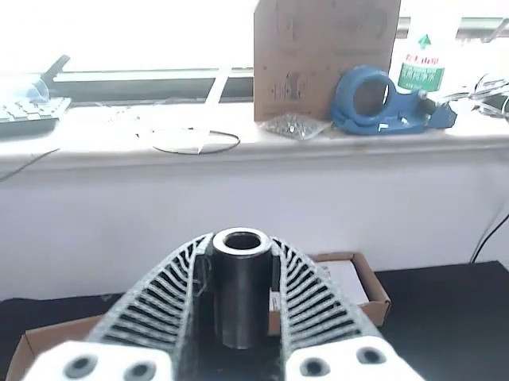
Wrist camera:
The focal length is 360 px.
The held sleeve @ x=241, y=302 doesn't move. Which direction in the frame, up or down, does the blue tape dispenser @ x=381, y=98 have to travel to reach it?
down
To reach the held sleeve @ x=241, y=302, which way would the blue tape dispenser @ x=381, y=98 need to slide across the image, right or left?
left
Would the held sleeve @ x=241, y=302 be too wide for fingers opened to 50 millimeters?
no
which direction in depth does the held sleeve @ x=241, y=302 travel to get to the blue tape dispenser @ x=381, y=98: farther from the camera or closer to it?
farther
